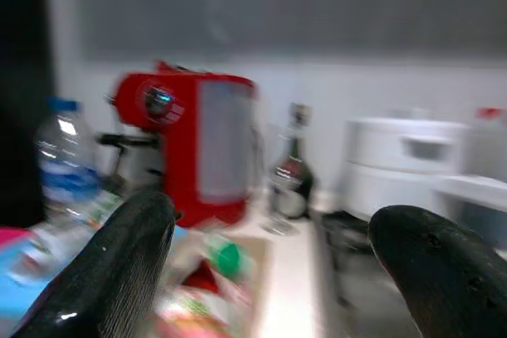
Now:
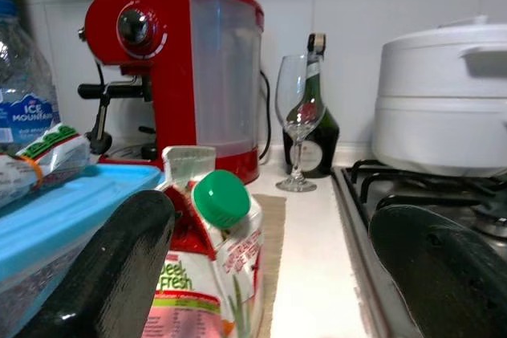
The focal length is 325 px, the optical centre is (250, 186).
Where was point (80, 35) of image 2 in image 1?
[111, 102]
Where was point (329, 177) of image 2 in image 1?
[308, 221]
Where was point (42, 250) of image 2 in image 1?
hidden
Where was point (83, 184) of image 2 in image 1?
hidden
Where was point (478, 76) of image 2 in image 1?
[417, 156]
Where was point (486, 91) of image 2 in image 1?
[424, 168]
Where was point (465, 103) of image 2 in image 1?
[409, 175]
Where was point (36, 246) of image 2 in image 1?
hidden
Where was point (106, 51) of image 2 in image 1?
[131, 116]
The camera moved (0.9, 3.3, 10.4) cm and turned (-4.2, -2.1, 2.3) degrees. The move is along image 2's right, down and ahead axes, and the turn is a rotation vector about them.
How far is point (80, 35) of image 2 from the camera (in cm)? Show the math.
In image 1: (111, 102)
Lens distortion: small
Corrected for the turn = (111, 102) rotated by (4.2, 2.1, -2.3) degrees = (118, 83)
Shift in y = 83 − 35 = 48 px
Pixels from centre = 83 − 186 = -103 px
Depth = (focal length × move down − pixels from centre × move ahead) / shift = (325 × 3.3 − (-103) × 10.4) / 48 = (1072.5 − (-1071.2)) / 48 = 2143.7 / 48 = 44.7 cm
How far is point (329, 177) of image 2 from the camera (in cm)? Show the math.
In image 1: (308, 221)
Lens distortion: small
Corrected for the turn = (308, 221) rotated by (4.2, 2.1, -2.3) degrees = (321, 195)
Shift in y = 195 − 177 = 18 px
Pixels from centre = 195 − 186 = 9 px
Depth = (focal length × move down − pixels from centre × move ahead) / shift = (325 × 3.3 − 9 × 10.4) / 18 = (1072.5 − 93.6) / 18 = 978.9 / 18 = 54.4 cm
